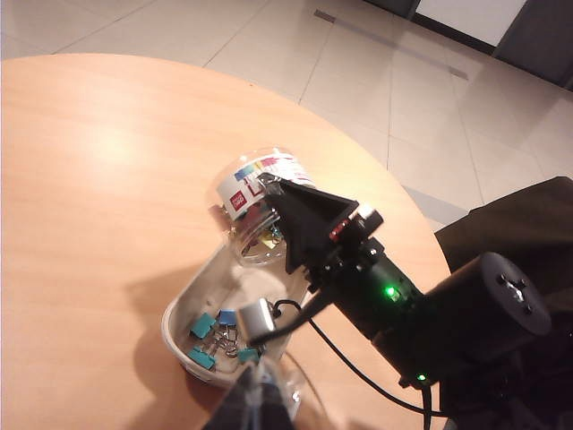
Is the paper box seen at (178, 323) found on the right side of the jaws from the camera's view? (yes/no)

no

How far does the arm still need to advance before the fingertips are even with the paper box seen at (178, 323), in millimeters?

around 228 mm

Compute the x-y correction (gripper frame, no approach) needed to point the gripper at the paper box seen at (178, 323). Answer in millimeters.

left 104 mm and down 202 mm

